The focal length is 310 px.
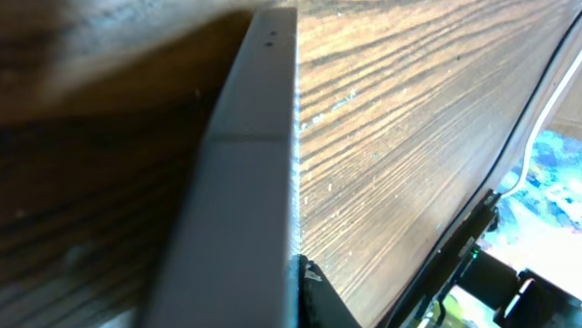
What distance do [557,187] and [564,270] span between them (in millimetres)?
270

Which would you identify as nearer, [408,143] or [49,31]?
[49,31]

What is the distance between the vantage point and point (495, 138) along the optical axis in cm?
32.7

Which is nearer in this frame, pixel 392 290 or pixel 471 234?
pixel 392 290

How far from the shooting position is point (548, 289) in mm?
364

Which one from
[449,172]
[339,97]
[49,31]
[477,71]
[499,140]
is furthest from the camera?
[499,140]

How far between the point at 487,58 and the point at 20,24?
207 millimetres

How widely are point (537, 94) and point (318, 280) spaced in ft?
1.42

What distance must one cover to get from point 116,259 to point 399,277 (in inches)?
12.19

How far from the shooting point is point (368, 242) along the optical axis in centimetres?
18.6

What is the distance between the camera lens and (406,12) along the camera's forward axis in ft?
0.32

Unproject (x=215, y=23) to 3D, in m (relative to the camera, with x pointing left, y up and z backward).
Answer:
(0.014, 0.026, -0.057)

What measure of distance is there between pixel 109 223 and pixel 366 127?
0.09m

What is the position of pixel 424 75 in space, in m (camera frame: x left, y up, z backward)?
(-0.055, 0.037, -0.130)

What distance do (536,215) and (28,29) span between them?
1.13 metres

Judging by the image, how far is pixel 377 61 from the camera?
99 mm

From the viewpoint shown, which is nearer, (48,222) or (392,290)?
(48,222)

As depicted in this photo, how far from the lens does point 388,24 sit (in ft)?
0.31

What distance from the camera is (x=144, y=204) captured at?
64mm

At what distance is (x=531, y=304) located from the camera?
0.37 m

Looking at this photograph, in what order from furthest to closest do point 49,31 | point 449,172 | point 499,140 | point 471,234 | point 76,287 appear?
point 471,234, point 499,140, point 449,172, point 76,287, point 49,31

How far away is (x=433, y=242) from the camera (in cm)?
36.8

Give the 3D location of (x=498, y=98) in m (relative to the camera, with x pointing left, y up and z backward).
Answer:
(-0.167, 0.053, -0.250)
